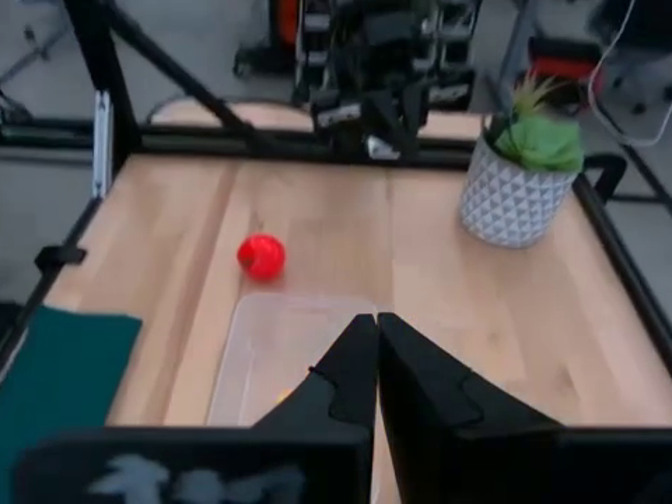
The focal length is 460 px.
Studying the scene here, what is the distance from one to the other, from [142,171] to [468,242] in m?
0.512

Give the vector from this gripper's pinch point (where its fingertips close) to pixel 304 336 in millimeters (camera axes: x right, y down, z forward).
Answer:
(-45, 77, 408)

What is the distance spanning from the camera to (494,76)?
280.3 centimetres

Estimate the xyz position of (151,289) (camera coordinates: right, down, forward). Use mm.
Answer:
(-226, 46, 553)

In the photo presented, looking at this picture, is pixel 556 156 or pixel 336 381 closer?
pixel 336 381

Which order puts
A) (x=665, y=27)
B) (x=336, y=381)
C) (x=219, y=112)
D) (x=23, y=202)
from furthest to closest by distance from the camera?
(x=665, y=27) > (x=23, y=202) > (x=219, y=112) > (x=336, y=381)

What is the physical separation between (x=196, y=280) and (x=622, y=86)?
330.1 centimetres

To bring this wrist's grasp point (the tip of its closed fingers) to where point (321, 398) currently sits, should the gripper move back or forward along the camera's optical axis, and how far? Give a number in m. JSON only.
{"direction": "back", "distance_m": 0.045}

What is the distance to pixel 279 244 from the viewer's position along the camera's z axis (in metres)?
0.554

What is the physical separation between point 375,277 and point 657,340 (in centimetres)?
33.8

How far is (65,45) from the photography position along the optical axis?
9.405 feet

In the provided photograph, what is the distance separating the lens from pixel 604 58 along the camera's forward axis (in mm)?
2514

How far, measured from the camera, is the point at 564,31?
2861 millimetres

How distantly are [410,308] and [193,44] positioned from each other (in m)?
2.886

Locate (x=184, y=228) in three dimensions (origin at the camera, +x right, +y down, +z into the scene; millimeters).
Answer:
(-211, -32, 629)

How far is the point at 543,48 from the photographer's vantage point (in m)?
2.562

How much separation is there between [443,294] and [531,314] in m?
0.109

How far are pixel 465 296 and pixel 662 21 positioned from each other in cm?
286.4

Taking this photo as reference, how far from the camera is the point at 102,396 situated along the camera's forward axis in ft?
1.459

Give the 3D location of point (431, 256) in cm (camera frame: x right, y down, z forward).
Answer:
(13.0, 0.7, 61.9)

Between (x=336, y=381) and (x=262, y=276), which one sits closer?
(x=336, y=381)

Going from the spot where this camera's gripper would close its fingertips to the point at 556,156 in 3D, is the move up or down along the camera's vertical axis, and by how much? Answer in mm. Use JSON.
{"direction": "up", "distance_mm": 134}

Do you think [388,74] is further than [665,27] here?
No

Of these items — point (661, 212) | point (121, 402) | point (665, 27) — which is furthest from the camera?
point (665, 27)

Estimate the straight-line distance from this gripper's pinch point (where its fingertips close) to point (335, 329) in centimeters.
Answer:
42.5

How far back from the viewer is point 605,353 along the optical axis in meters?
0.524

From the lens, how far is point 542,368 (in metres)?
0.506
